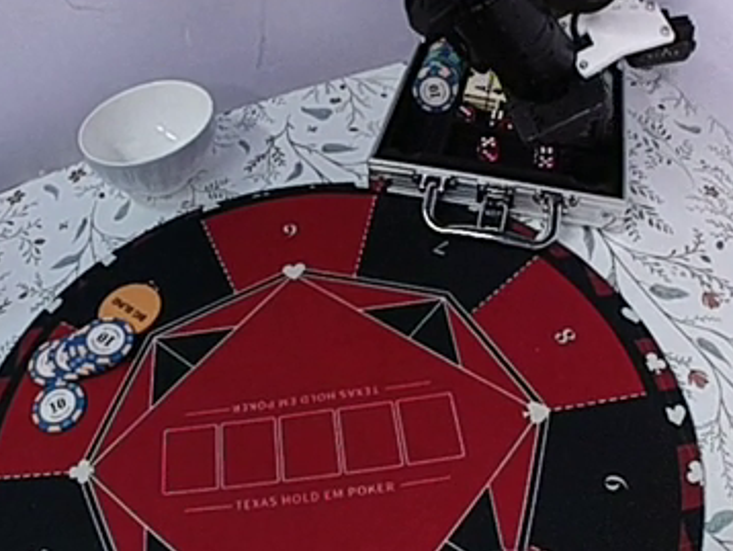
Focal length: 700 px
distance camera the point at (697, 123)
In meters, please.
0.618 m or so.
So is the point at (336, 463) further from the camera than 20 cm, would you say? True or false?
True.
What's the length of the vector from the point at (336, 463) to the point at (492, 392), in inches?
The distance is about 4.3 in.
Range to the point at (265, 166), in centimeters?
Its depth is about 59.8 cm.
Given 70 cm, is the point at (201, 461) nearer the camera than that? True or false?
True.
